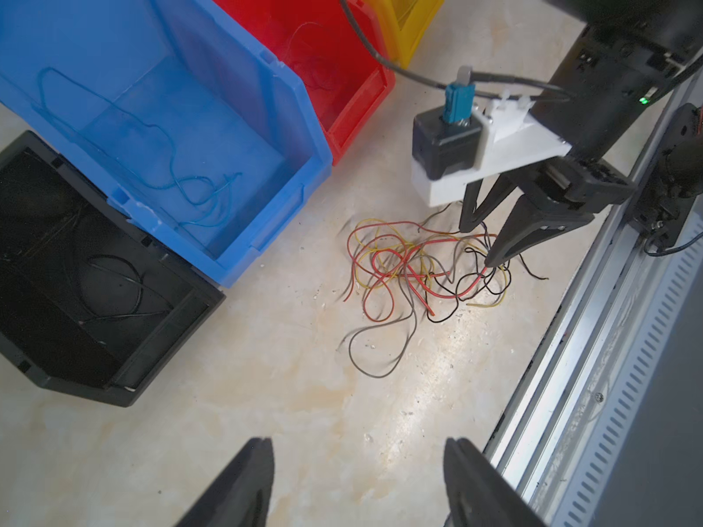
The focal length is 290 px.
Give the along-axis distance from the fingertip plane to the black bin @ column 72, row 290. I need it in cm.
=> 18.2cm ahead.
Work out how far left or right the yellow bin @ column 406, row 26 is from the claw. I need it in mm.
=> About 61mm right.
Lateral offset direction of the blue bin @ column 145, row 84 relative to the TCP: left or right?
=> Left, judging by the image.
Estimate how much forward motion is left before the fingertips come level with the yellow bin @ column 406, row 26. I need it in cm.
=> 34.0cm in the pointing direction.
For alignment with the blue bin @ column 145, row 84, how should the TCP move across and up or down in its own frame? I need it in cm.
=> Shift 21.8cm left and 11.9cm up.
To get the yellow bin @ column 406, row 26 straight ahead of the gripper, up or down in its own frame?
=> Go up.
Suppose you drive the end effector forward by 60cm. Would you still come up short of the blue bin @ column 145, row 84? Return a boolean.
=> False
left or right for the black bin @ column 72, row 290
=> I'm going with left.
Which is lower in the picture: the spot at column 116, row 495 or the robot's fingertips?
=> The spot at column 116, row 495 is lower in the picture.
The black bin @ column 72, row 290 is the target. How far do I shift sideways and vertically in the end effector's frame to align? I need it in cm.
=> Move the gripper 26.3cm left and 4.6cm down.
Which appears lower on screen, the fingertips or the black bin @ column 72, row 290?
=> In the frame, the fingertips appear lower than the black bin @ column 72, row 290.
